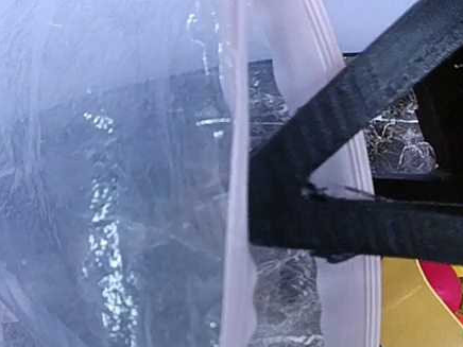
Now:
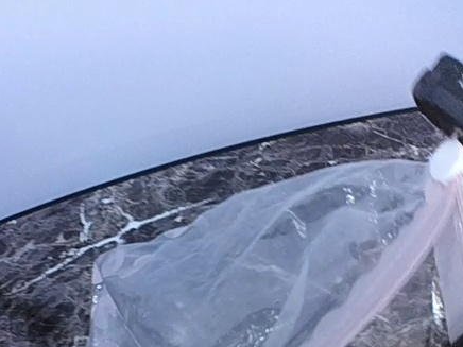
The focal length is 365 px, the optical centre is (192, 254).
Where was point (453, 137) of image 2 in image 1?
moved
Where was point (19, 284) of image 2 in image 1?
out of view
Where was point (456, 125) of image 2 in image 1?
moved
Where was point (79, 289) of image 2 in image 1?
out of view
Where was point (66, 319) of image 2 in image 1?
out of view
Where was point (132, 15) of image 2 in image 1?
out of view
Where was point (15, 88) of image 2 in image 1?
out of view
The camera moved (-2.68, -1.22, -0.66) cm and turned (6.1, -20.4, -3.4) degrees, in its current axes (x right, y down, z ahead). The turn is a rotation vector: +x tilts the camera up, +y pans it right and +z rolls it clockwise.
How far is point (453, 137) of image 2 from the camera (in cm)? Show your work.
Same point in image 1: it moved, so can't triangulate
Depth by eye: about 9.7 cm
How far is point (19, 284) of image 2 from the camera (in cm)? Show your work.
Same point in image 1: out of view, so can't triangulate
Depth by eye: about 43.4 cm
